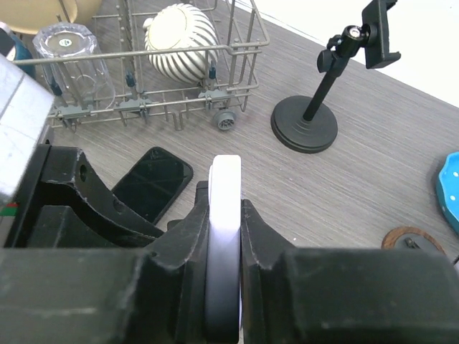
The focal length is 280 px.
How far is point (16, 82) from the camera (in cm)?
7.1
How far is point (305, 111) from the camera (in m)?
0.442
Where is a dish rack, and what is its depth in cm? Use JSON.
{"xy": [142, 89], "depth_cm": 40.8}
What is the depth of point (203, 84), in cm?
41.5
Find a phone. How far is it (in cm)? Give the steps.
Pixel: (160, 175)
Edges: (133, 166), (175, 199)
Apparent size = √((175 - 133)² + (199 - 166)²) = 53 px
Physical size ≈ 7.7 cm
Distance = focal length · physical size / apparent size = 280 · 7.7 / 53 = 40.7 cm
